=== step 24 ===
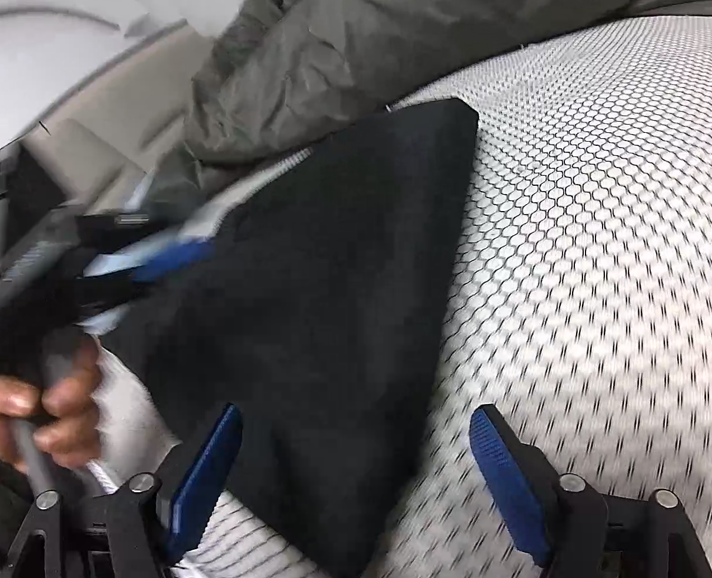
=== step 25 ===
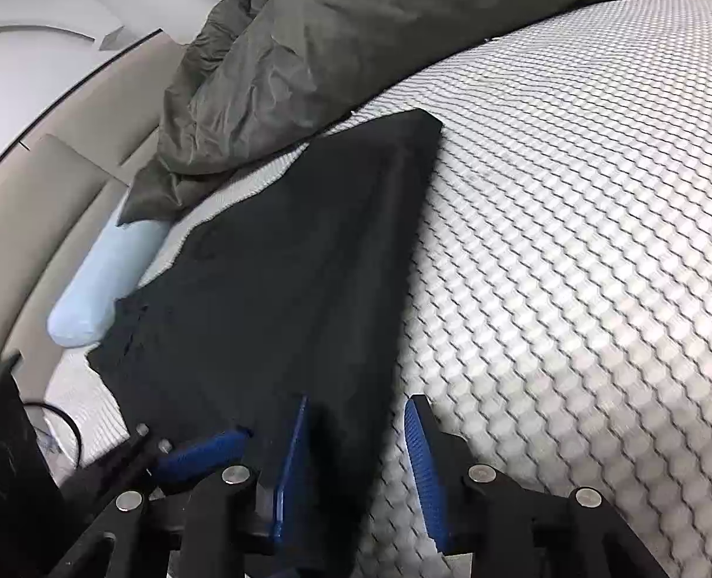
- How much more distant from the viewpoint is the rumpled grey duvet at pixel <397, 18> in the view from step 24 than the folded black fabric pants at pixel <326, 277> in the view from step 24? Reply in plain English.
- It's 20.3 cm deeper.
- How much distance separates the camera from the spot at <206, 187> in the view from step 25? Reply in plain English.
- I'd say 72.6 cm.
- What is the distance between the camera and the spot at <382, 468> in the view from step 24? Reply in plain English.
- It's about 11.5 cm away.
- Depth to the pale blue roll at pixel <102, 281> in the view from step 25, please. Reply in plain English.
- Roughly 71.4 cm.
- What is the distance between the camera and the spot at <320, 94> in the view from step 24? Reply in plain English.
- Roughly 50.4 cm.
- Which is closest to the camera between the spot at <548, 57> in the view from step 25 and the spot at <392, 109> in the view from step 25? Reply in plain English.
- The spot at <548, 57> in the view from step 25 sits closer.
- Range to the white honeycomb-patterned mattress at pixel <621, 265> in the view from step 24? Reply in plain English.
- Its depth is about 12.4 cm.
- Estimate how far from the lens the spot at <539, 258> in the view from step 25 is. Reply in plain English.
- It's 14.8 cm away.
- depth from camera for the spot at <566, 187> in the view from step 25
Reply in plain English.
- That's 15.9 cm.
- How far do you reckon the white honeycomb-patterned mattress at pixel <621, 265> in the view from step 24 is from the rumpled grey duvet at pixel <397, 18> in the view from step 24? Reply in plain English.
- Just about 42.3 cm.
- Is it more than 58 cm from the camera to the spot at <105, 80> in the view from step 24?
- Yes
